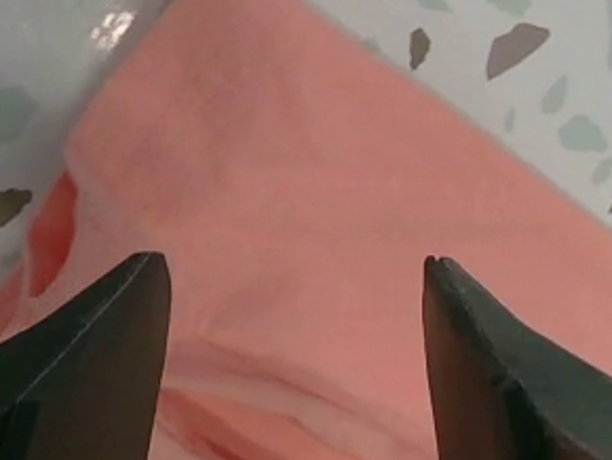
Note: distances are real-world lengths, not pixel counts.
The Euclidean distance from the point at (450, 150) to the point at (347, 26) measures 5.4 centimetres.
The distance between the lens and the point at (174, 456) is 24.8 centimetres.
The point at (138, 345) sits 12.7 centimetres from the camera.
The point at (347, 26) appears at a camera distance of 23.6 centimetres.
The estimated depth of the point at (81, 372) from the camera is 9.8 centimetres.
